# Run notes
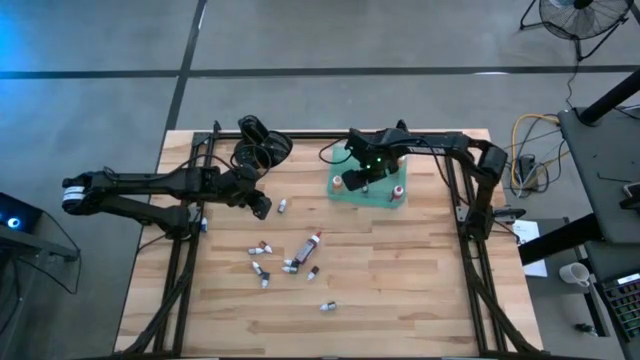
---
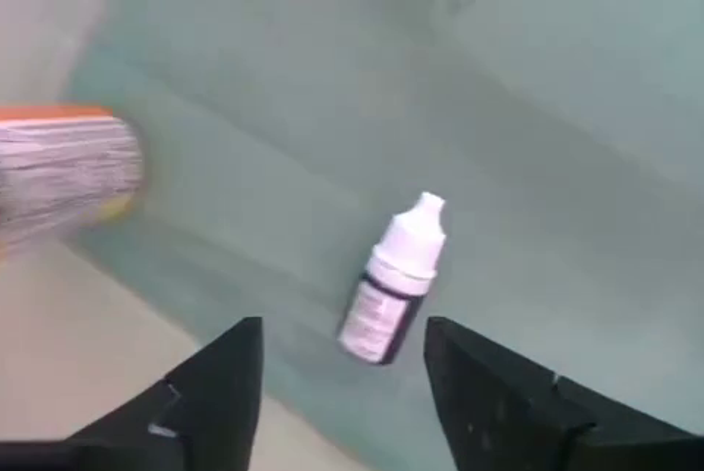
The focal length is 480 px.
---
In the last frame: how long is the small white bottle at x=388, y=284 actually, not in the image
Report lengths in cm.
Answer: ~5cm
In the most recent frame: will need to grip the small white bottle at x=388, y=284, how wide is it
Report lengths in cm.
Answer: ~2cm
